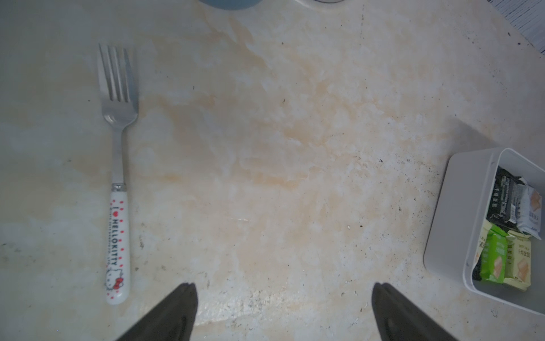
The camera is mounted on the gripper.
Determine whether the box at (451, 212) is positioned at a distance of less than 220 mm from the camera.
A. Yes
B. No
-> B
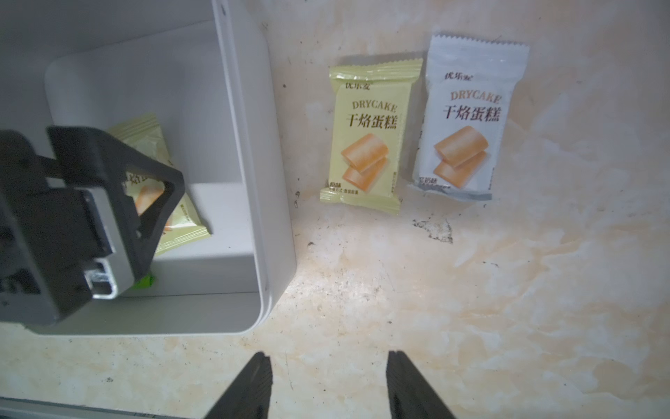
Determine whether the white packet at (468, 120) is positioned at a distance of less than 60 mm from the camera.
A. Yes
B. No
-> B
